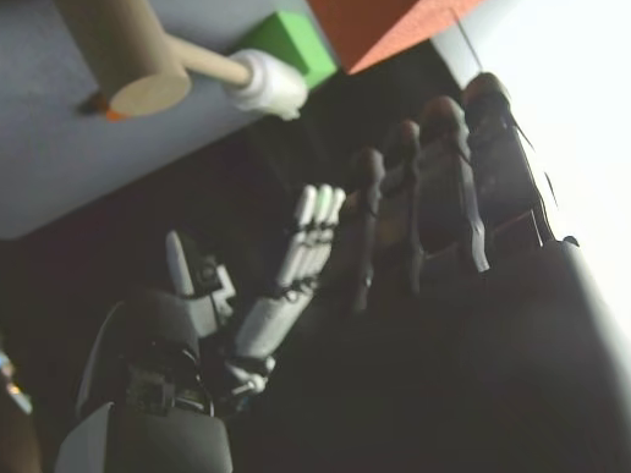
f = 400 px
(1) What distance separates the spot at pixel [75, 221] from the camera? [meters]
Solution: The depth of the spot at pixel [75, 221] is 0.805 m.
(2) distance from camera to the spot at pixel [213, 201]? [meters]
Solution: The spot at pixel [213, 201] sits 0.828 m from the camera.
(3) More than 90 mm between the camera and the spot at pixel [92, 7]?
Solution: Yes.
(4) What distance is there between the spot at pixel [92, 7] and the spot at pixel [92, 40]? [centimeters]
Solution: From the spot at pixel [92, 7] to the spot at pixel [92, 40] it is 1.4 cm.
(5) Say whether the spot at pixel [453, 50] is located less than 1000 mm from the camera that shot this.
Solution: Yes.
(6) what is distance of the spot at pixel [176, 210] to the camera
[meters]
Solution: From the lens, the spot at pixel [176, 210] is about 0.818 m away.
